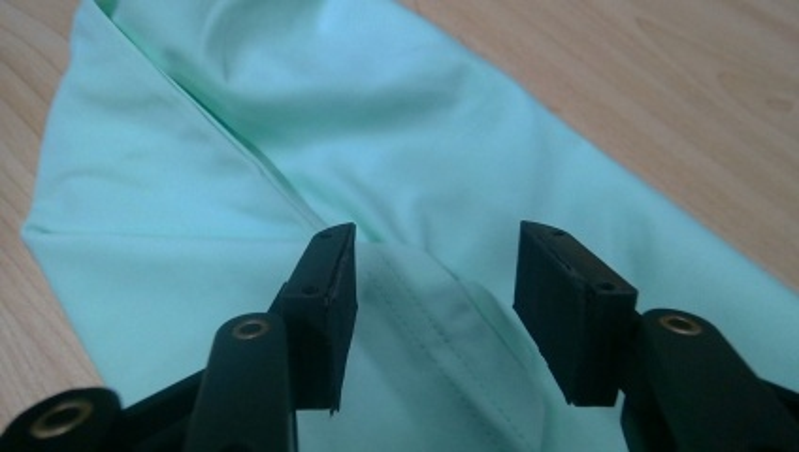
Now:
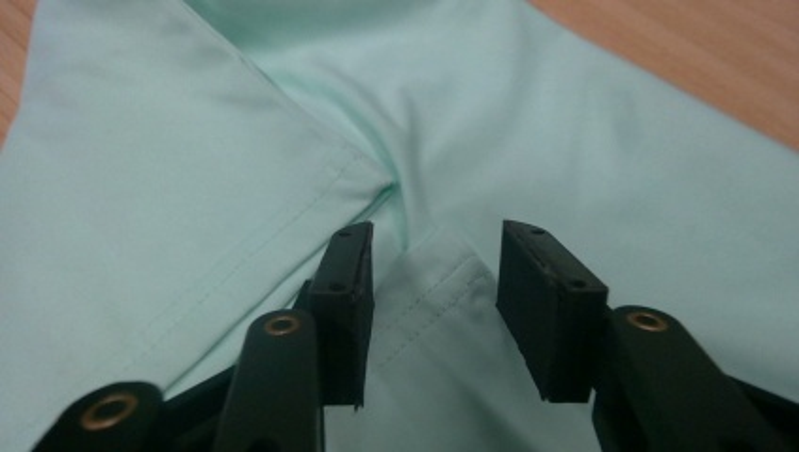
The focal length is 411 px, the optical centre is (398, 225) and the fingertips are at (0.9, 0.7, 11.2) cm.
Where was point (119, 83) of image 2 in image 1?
[133, 182]
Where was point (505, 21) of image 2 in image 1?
[524, 126]
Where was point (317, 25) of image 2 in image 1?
[334, 124]
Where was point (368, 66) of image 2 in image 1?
[383, 173]
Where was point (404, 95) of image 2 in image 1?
[418, 208]
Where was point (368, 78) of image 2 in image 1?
[383, 186]
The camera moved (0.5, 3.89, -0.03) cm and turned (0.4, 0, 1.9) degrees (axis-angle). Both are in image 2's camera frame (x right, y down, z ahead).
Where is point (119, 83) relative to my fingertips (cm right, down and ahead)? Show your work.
Match in image 1: (133, 182)
Lens distortion: small
With the camera's turn undone = (133, 182) rotated by (-0.4, 0, -1.9) degrees = (132, 194)
Shift in y = 194 - 83 = 111 px
Pixels from centre = 194 - 225 = -31 px
Depth = (focal length * move down - pixels from centre * move ahead) / shift = (411 * 3.89 - (-31) * (-0.03)) / 111 = (1598.79 - 0.93) / 111 = 1597.86 / 111 = 14.4 cm
Right of the camera = (x - centre x) * depth / focal length = (119 - 398) * 14.4 / 411 = -9.8 cm
Down from the camera = (y - centre y) * depth / focal length = (83 - 225) * 14.4 / 411 = -5.0 cm
From the fingertips = (right, down, depth) - fingertips = (-9.8, -5.0, 14.4) - (0.9, 0.7, 11.2) = (-10.7, -5.7, 3.2) cm
Between the fingers? no
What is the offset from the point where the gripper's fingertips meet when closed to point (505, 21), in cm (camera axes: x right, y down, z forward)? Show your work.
Match in image 1: (524, 126)
Lens distortion: small
With the camera's turn undone = (524, 126) rotated by (-0.4, 0, -1.9) degrees = (520, 125)
Shift in y = 125 - 21 = 104 px
Pixels from centre = 125 - 225 = -100 px
Depth = (focal length * move down - pixels from centre * move ahead) / shift = (411 * 3.89 - (-100) * (-0.03)) / 104 = (1598.79 - 3) / 104 = 1595.79 / 104 = 15.3 cm
Right of the camera = (x - centre x) * depth / focal length = (505 - 398) * 15.3 / 411 = 4.0 cm
Down from the camera = (y - centre y) * depth / focal length = (21 - 225) * 15.3 / 411 = -7.6 cm
From the fingertips = (right, down, depth) - fingertips = (4.0, -7.6, 15.3) - (0.9, 0.7, 11.2) = (3.1, -8.3, 4.1) cm
Between the fingers? no
